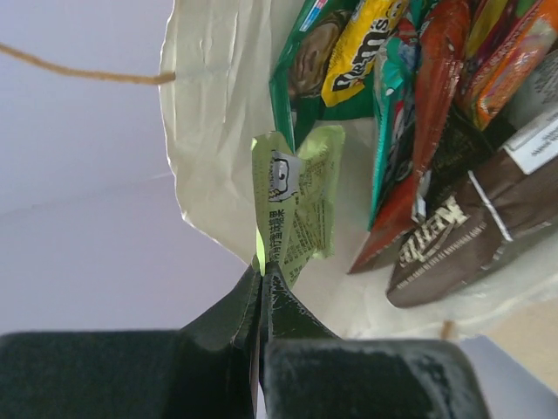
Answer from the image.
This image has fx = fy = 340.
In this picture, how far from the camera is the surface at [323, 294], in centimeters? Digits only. 25.5
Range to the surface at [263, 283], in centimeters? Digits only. 11.6
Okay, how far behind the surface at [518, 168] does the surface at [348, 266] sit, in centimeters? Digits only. 11.5
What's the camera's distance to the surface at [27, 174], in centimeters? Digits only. 47.3
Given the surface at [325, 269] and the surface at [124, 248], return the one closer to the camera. surface at [325, 269]
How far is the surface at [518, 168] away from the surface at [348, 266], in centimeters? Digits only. 14.6
